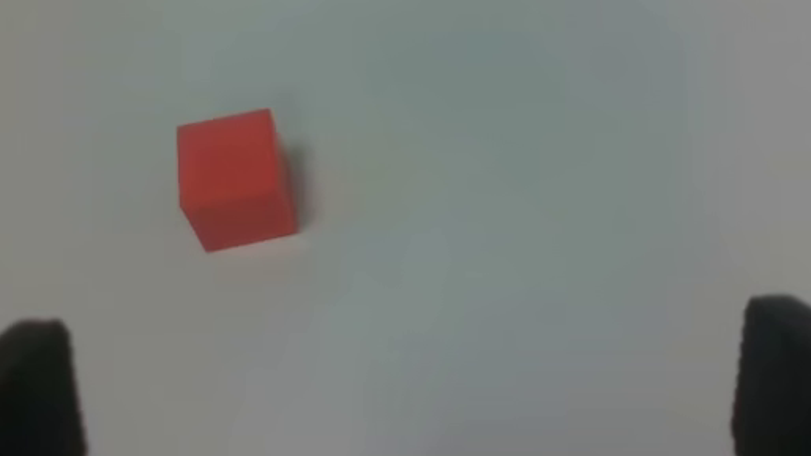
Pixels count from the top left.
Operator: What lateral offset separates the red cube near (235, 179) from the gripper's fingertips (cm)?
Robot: left by 4.7 cm
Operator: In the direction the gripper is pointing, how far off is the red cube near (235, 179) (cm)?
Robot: 23.4 cm
